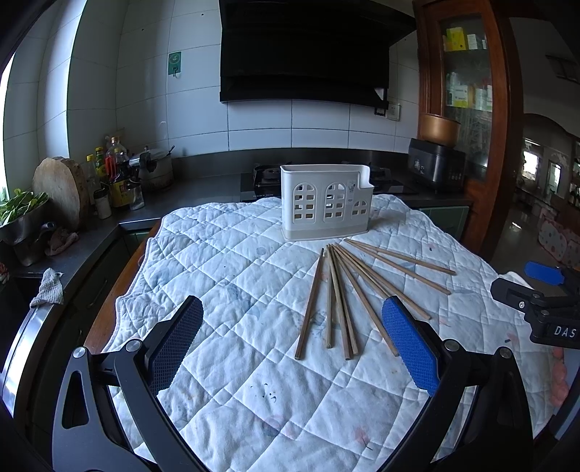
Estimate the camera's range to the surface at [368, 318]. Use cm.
27.1cm.
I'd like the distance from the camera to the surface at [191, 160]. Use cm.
101.4cm.
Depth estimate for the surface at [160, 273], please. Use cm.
34.6cm.
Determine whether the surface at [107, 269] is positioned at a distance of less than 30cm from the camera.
No.
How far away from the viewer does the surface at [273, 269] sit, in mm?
369mm.
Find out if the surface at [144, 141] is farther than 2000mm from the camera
No.
